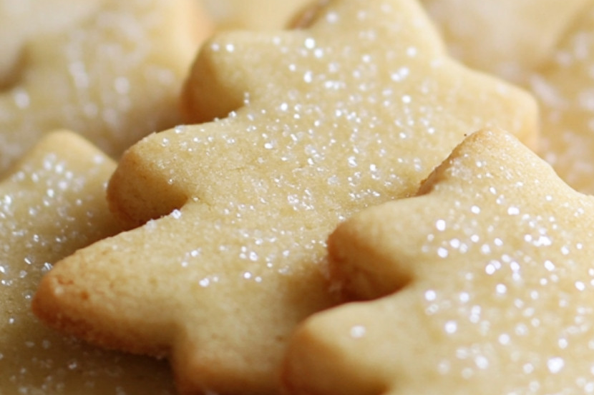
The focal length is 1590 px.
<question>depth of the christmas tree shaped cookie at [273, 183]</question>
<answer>24.6 cm from the camera.</answer>
